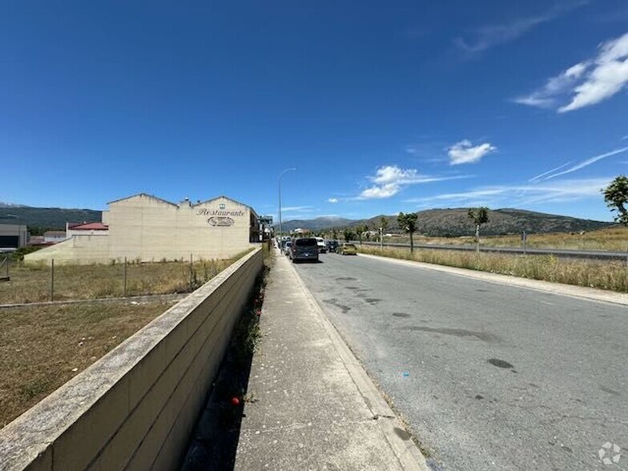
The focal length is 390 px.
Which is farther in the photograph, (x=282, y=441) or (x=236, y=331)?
(x=236, y=331)

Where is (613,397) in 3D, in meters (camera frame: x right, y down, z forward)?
(3.45, 1.87, 4.46)

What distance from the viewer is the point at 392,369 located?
18.4 ft

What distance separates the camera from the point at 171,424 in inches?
118

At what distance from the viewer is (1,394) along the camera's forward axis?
19.5ft

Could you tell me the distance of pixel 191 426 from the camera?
3625 millimetres

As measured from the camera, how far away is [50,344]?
8.91m

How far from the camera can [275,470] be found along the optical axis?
10.3ft

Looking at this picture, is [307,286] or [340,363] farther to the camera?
[307,286]

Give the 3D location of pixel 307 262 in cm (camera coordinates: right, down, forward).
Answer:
(-54, 213, 3077)

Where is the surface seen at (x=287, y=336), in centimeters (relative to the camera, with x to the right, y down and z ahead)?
(-51, 192, 734)

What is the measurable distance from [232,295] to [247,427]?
3.57m

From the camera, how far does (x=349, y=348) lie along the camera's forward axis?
22.1 ft

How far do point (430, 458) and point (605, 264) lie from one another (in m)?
16.0

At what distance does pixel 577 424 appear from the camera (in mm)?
3883

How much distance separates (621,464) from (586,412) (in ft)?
3.35

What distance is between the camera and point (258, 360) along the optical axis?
19.6 feet

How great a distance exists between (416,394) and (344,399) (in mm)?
926

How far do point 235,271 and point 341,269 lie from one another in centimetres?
1568

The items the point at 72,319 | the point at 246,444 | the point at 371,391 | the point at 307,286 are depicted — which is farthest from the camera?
the point at 307,286

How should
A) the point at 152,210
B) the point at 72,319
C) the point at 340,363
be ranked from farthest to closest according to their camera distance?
the point at 152,210 > the point at 72,319 > the point at 340,363

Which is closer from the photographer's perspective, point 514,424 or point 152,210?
point 514,424

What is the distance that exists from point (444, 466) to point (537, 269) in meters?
16.0
